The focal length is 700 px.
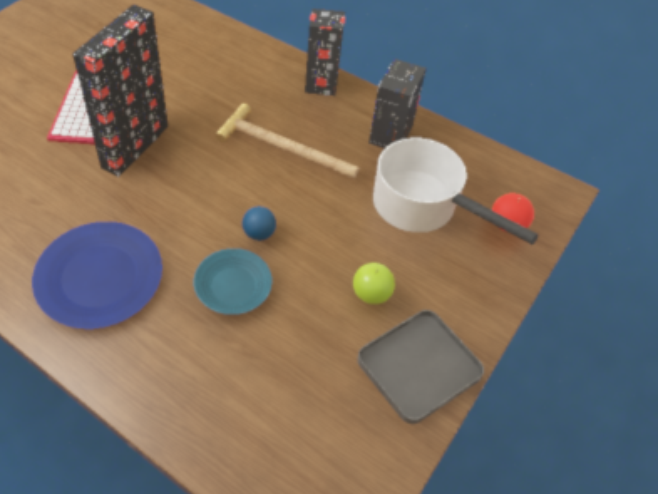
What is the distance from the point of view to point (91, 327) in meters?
1.21

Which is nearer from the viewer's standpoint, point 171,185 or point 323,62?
point 171,185

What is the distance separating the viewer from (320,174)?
1482mm

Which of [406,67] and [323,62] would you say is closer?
[406,67]

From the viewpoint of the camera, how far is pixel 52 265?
50.35 inches

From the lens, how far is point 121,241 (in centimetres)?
132.6

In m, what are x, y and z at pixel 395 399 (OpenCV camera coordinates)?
(0.108, 0.249, 1.195)

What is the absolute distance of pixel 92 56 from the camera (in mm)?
1197

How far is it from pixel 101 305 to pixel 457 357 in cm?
63.6

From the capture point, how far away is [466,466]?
6.867 feet

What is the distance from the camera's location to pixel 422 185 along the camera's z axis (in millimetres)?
1483

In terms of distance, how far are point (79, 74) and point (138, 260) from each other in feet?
1.19

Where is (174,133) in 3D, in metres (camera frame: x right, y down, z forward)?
(-0.342, -0.254, 1.523)

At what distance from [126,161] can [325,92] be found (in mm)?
495

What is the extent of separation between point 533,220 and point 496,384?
935 millimetres

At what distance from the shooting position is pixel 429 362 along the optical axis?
4.070 feet

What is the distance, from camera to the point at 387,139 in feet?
4.98

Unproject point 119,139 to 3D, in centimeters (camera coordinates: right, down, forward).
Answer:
(-42.2, -21.6, 137.4)

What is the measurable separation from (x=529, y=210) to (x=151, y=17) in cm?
81.3

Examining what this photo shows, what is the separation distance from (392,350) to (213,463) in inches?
14.10
